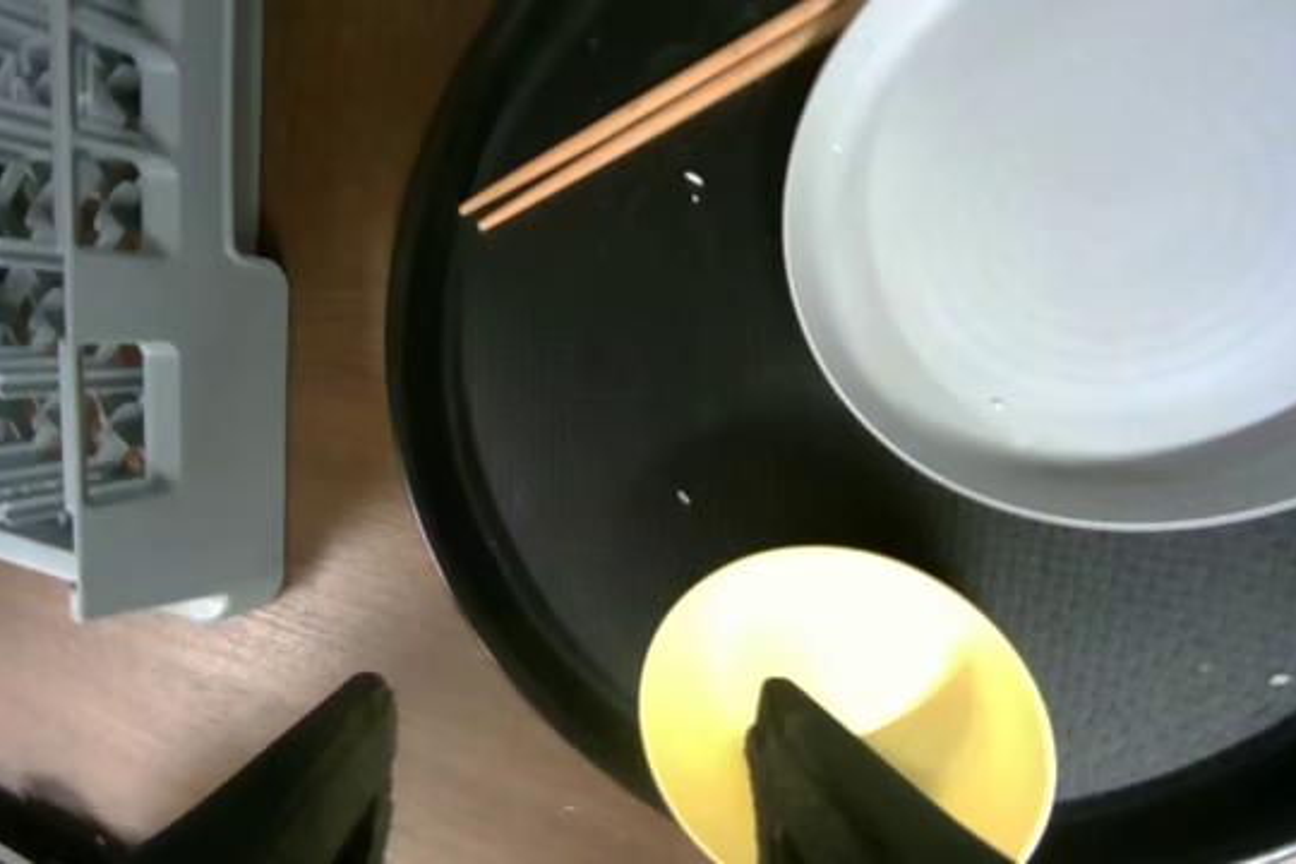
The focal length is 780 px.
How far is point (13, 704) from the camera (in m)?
0.497
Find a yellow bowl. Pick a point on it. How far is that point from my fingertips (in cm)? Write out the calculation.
Where the fingertips would meet: at (565, 716), depth ≈ 9.5 cm
Yellow bowl: at (831, 620), depth ≈ 27.1 cm
Ahead = object depth − fingertip depth = 27.1 − 9.5 = 17.6 cm
Right of the fingertips ≈ 9.2 cm
Down from the fingertips ≈ 3.2 cm
Distance = √(ahead² + right² + down²) = √(17.6² + 9.2² + 3.2²) = 20.1 cm
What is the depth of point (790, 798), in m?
0.079
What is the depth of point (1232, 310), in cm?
22.0
